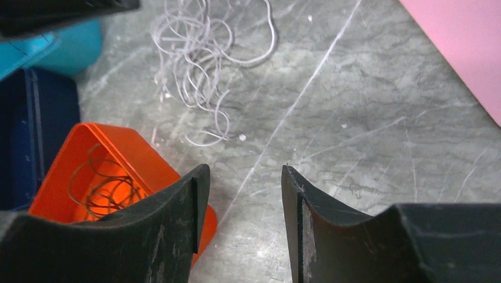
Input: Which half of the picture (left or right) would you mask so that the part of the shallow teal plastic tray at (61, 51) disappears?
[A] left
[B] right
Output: [A] left
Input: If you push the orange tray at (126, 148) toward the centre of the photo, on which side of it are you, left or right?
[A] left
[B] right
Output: [A] left
